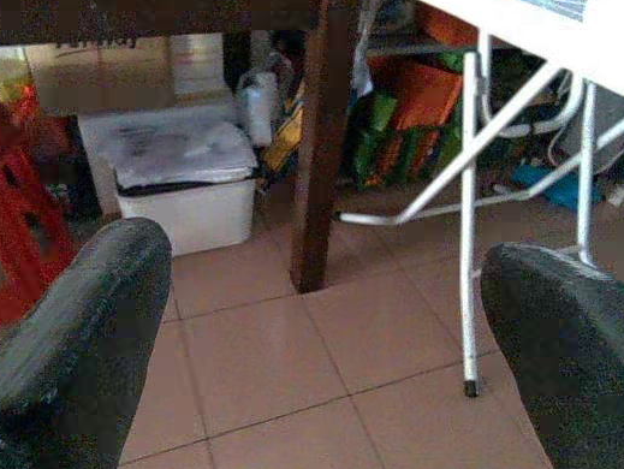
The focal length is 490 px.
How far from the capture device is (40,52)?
3.260ft

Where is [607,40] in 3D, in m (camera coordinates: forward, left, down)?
(0.445, -0.270, -0.177)

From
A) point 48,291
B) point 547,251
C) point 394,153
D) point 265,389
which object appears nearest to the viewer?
point 48,291

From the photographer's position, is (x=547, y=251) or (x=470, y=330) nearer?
(x=547, y=251)

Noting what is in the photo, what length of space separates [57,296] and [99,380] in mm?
14

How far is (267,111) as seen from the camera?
1.19 meters

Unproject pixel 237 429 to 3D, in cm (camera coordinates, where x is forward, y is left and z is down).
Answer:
(89.6, 13.6, 35.8)

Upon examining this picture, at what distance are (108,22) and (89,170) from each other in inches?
27.14

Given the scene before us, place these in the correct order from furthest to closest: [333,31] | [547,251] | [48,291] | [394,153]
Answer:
[394,153], [333,31], [547,251], [48,291]

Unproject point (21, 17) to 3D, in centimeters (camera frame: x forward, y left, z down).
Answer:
(56.5, 35.2, -26.3)

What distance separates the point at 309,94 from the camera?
0.84 meters

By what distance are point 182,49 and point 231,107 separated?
180 mm

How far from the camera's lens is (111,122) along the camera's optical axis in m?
1.13

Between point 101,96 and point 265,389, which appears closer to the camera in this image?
point 265,389

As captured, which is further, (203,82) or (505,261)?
(203,82)

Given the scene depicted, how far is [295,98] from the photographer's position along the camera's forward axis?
1139mm

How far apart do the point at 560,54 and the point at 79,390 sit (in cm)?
55.1

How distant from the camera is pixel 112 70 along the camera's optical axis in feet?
3.54

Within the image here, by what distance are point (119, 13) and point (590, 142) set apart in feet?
3.24

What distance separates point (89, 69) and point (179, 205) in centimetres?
36.4

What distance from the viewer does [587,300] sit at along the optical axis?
76 millimetres

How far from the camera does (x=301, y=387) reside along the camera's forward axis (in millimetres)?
966

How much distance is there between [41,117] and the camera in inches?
44.06
